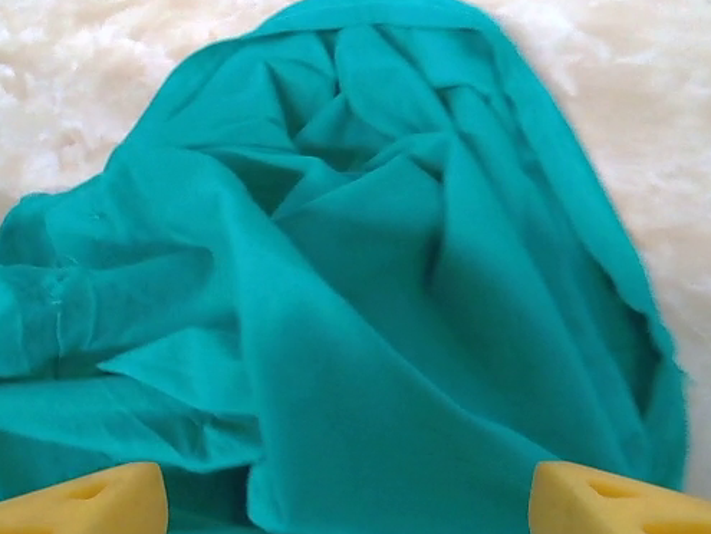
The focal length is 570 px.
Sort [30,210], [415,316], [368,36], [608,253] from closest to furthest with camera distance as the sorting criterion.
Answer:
[415,316]
[608,253]
[30,210]
[368,36]

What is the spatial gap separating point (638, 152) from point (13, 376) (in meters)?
0.273

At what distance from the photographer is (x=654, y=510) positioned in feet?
0.239

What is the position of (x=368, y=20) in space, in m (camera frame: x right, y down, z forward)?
(0.007, -0.131, 0.303)

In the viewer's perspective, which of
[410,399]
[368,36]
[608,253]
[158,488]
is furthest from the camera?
[368,36]

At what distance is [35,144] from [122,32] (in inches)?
3.56

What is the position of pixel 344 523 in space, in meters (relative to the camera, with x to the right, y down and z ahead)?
(-0.003, 0.069, 0.151)

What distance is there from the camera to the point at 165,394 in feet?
0.551

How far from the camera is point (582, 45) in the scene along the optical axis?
0.297m

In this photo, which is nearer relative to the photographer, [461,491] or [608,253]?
[461,491]

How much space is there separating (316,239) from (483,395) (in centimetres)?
8.0

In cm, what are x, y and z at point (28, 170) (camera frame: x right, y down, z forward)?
(-19.5, -5.8, 33.1)

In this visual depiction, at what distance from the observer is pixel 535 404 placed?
0.623 ft

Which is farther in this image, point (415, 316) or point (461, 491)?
point (415, 316)

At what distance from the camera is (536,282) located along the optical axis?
0.203 meters

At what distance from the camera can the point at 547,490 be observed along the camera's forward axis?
0.283 ft

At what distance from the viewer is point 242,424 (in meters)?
0.169

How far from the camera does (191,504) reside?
175 mm

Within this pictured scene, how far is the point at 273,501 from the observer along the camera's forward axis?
14.9 cm

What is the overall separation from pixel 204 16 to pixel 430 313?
254mm

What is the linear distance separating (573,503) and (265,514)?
98 mm

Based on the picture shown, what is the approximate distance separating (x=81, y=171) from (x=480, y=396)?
260 mm
